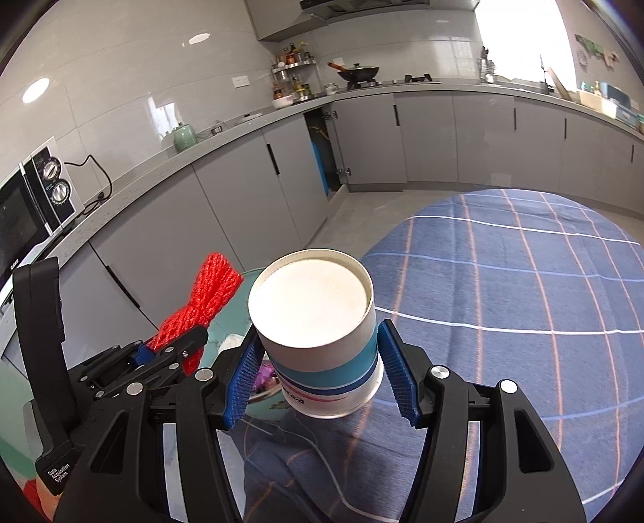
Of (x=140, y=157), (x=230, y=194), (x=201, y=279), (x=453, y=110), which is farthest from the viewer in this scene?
(x=453, y=110)

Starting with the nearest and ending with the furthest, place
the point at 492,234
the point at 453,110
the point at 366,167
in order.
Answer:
1. the point at 492,234
2. the point at 453,110
3. the point at 366,167

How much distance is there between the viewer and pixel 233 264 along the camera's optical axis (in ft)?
2.86

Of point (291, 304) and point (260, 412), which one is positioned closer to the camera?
point (291, 304)

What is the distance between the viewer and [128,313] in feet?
1.68

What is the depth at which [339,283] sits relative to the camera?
0.338ft

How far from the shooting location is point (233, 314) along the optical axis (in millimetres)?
404

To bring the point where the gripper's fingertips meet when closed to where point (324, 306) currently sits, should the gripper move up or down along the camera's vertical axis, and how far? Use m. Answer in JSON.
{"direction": "up", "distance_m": 0.020}

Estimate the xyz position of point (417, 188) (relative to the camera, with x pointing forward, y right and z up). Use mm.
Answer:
(1668, 721, 553)

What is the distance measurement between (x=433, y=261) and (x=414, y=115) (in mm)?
1477

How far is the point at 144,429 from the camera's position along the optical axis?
0.151 ft

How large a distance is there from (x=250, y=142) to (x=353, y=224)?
2.808ft

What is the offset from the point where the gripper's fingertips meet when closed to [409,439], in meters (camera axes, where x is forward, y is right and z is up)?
(0.008, 0.064, -0.090)

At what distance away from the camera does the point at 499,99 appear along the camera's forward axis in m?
0.96

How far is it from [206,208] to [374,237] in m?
0.94

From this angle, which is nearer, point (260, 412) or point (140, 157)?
point (260, 412)

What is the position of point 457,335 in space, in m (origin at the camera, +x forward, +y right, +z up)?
(0.201, 0.130, -0.067)

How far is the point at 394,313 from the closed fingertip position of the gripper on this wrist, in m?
0.13

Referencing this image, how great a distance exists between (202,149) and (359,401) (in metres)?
0.79

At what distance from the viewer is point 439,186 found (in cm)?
157.0

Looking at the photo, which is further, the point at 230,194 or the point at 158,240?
the point at 230,194

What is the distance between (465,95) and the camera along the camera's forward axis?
106.3 centimetres

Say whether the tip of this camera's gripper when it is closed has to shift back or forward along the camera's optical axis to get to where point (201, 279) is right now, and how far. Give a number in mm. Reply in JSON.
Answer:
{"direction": "forward", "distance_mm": 72}

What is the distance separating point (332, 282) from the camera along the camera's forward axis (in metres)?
0.10

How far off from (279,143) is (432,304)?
1031mm

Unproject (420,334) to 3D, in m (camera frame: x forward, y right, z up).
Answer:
(0.211, 0.094, -0.065)

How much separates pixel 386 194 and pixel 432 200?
34.9cm
